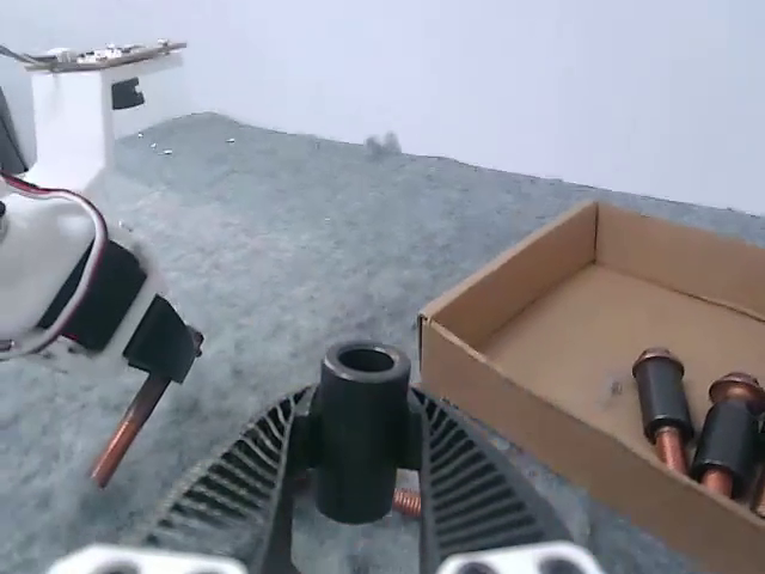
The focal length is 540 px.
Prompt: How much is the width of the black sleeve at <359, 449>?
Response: About 1.9 cm, judging by the image.

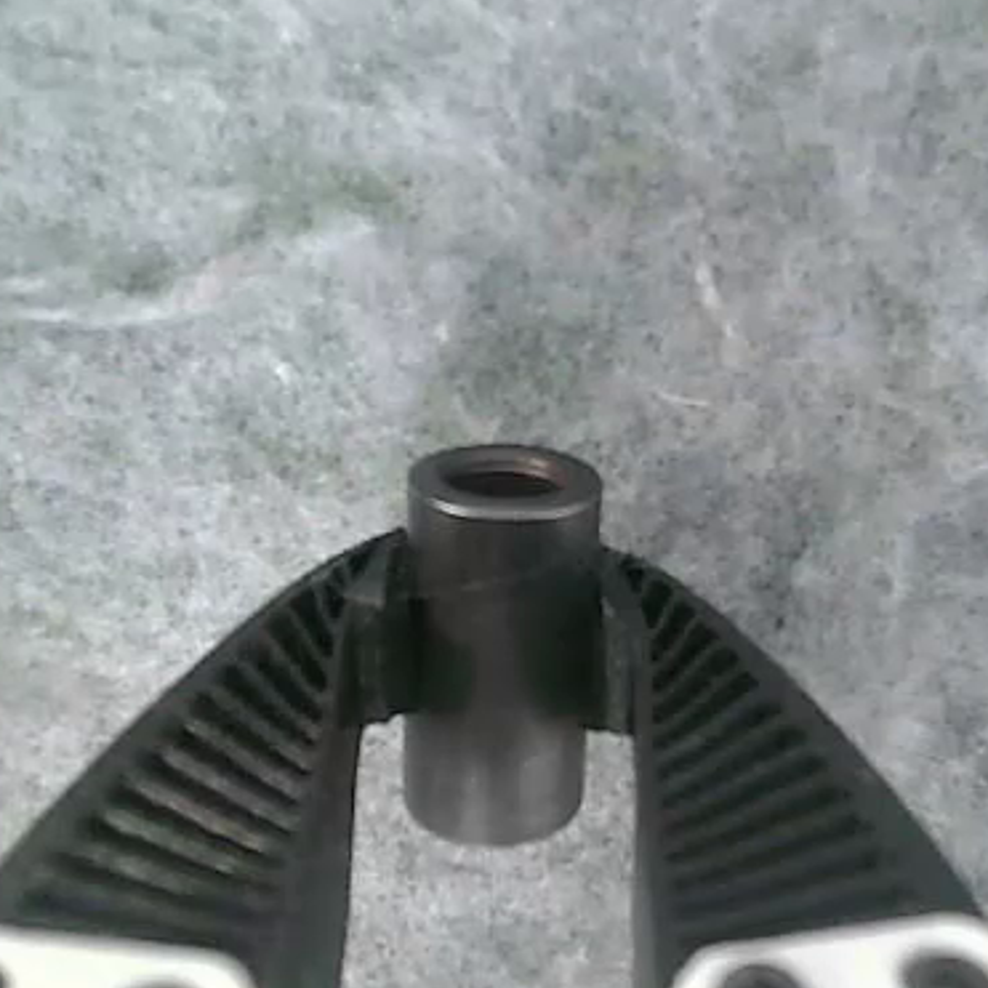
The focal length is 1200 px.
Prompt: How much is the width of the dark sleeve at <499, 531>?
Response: About 1.7 cm, judging by the image.

